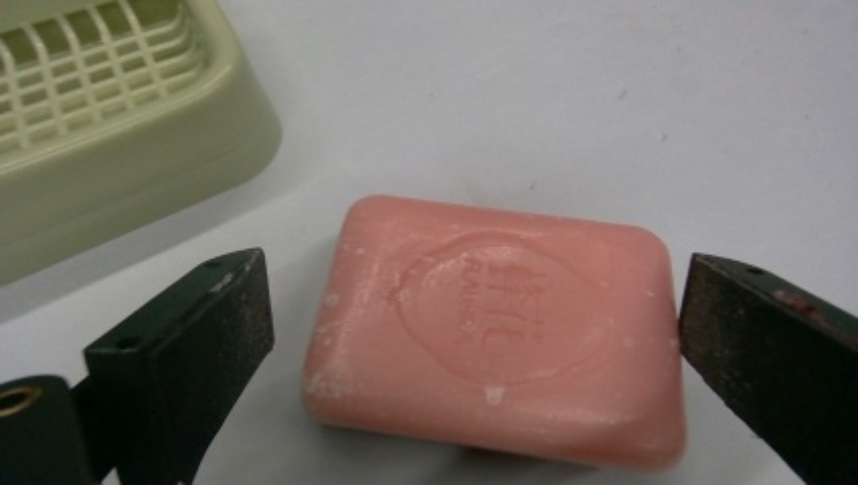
the pink soap grasp width	5.0 cm
the pink soap range from camera	8.8 cm
real length of the pink soap	7.3 cm
